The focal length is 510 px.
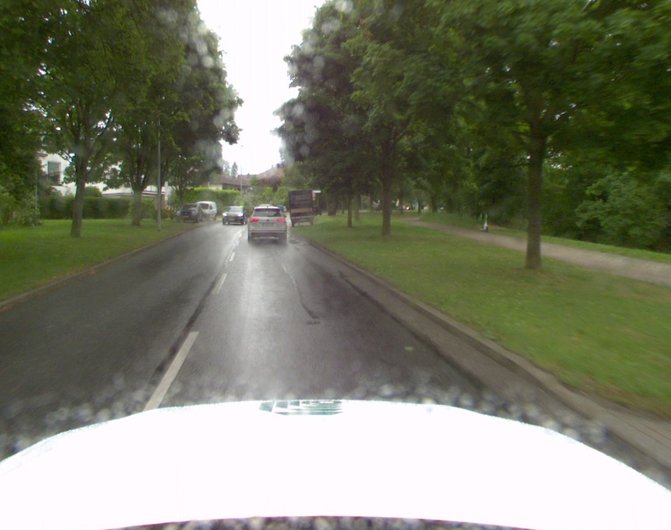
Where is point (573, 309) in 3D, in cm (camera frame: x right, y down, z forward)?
(303, 53, 692)

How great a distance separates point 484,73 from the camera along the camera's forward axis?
28.5 feet

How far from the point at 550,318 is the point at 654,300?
2390 millimetres

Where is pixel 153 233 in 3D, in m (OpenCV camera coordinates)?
(-9.10, -1.53, 24.41)

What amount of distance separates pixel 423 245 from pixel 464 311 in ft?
35.2

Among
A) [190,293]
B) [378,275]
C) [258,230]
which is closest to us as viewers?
[190,293]

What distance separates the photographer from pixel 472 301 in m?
7.43

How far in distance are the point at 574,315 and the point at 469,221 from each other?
3157 cm

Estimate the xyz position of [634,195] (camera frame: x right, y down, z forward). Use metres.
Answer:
(13.26, -3.18, 23.83)

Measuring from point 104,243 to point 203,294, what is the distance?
37.5 ft

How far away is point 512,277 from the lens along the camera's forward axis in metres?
10.0

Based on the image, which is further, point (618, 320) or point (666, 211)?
point (666, 211)

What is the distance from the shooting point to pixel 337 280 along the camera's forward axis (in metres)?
10.8

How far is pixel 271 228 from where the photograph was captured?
22.2 m

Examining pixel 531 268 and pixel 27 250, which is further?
pixel 27 250

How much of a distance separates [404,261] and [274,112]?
938 centimetres

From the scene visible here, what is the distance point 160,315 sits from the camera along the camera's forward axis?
24.0 ft

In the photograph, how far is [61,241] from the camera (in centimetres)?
1797

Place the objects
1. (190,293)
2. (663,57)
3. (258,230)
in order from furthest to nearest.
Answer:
(258,230) → (190,293) → (663,57)

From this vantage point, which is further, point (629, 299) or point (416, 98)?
point (416, 98)

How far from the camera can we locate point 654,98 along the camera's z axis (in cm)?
828

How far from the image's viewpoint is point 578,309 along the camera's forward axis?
694 cm

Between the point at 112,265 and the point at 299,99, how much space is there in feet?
35.5
